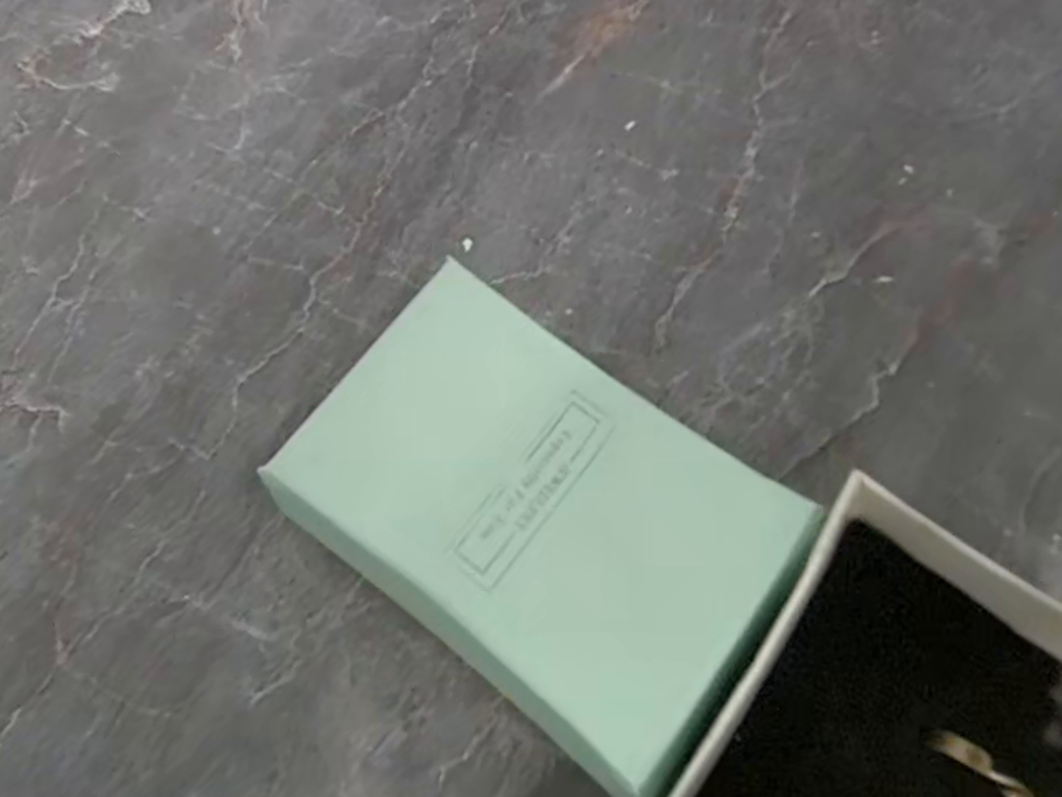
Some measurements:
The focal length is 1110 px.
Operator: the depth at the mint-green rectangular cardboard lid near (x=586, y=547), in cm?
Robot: 17.6
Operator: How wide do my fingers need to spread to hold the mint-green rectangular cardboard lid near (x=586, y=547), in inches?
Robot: 1.9
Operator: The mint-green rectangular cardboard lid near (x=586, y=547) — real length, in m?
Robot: 0.080
